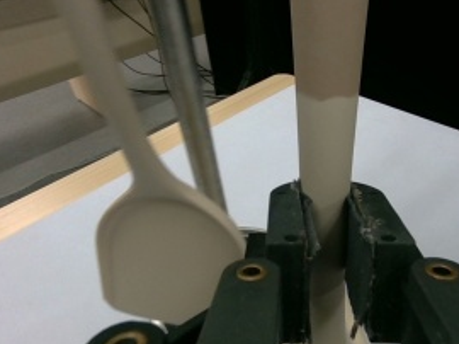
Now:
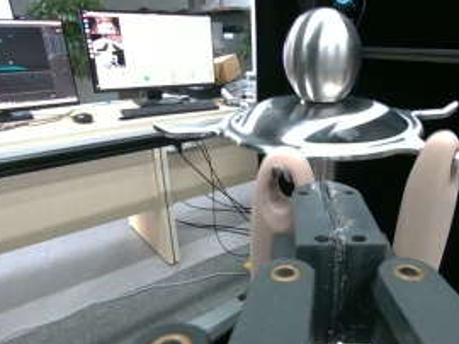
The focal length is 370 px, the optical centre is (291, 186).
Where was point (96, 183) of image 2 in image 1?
[15, 40]
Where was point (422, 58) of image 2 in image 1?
out of view
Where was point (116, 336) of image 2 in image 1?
hidden
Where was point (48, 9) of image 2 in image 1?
out of view
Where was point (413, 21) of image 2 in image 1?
out of view
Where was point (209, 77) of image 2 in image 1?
out of view
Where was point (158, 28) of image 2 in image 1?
out of view
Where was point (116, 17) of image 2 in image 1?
out of view
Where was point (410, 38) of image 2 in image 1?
out of view
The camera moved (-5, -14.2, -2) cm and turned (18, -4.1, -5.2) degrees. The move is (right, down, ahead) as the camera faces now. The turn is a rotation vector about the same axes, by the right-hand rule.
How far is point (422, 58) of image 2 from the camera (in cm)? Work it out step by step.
In image 1: out of view, so can't triangulate
Depth ~ 112.9 cm
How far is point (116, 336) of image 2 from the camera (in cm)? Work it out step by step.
In image 1: hidden, so can't triangulate
Depth ~ 130.4 cm
